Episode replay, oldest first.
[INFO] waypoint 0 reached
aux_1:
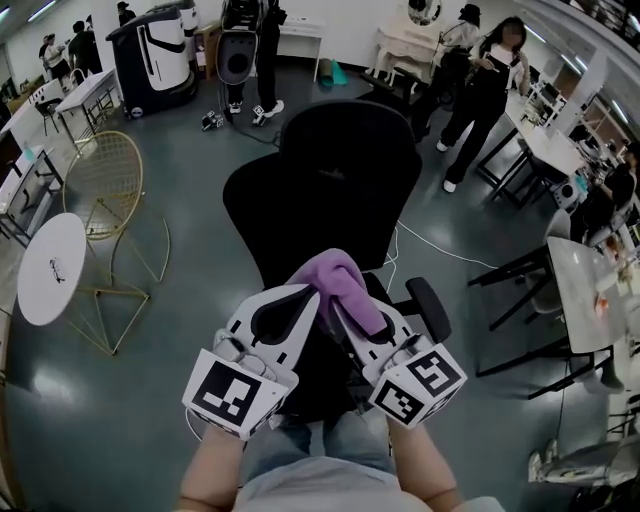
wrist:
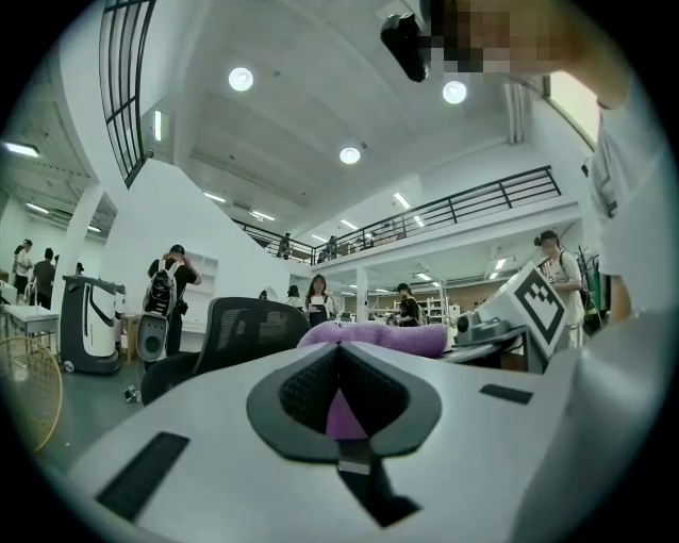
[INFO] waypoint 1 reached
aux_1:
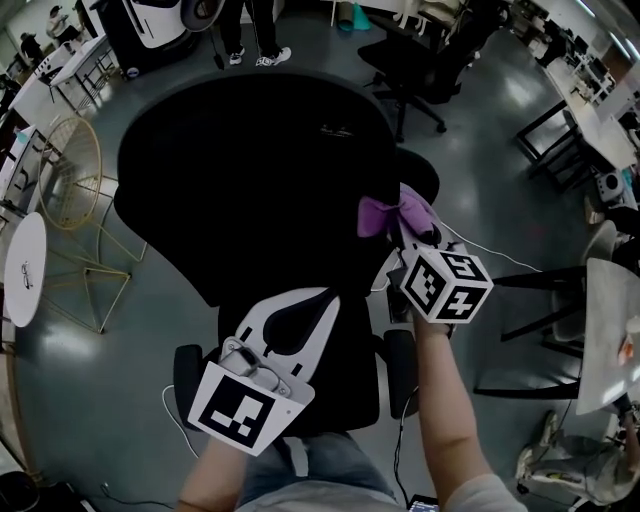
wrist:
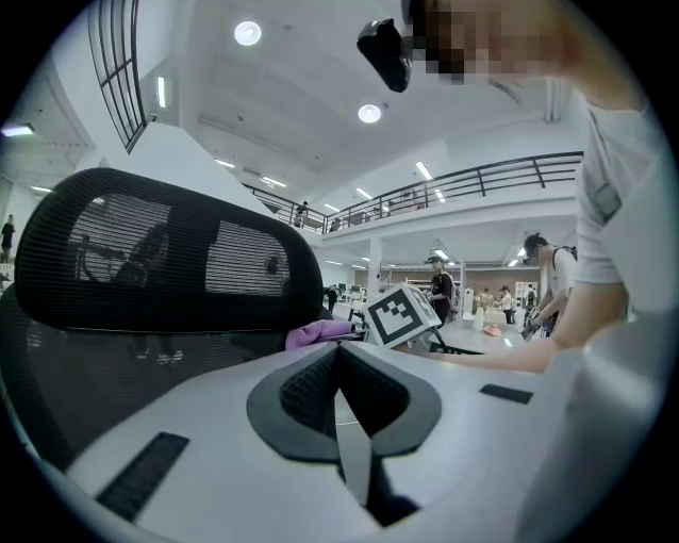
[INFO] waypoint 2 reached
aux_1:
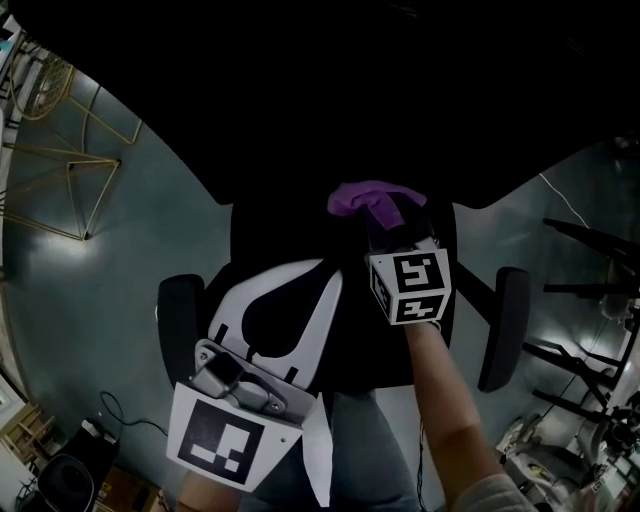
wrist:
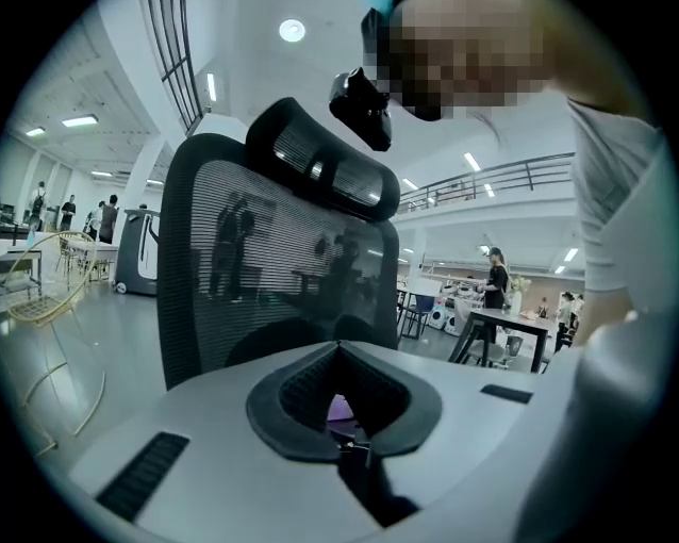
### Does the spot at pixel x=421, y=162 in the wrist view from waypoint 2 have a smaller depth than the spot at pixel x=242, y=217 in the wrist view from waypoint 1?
No.

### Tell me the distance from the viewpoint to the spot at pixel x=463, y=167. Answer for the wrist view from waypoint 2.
4.27m.

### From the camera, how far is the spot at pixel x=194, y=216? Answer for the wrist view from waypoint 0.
2.29m.

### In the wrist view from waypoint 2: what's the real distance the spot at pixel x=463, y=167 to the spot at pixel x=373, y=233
6.87m.

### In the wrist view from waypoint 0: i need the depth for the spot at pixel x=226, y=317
0.28m.

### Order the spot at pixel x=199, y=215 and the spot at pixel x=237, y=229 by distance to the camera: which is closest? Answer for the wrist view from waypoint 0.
The spot at pixel x=199, y=215.

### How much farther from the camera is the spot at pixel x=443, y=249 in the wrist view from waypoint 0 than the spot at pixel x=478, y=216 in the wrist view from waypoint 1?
0.69m.

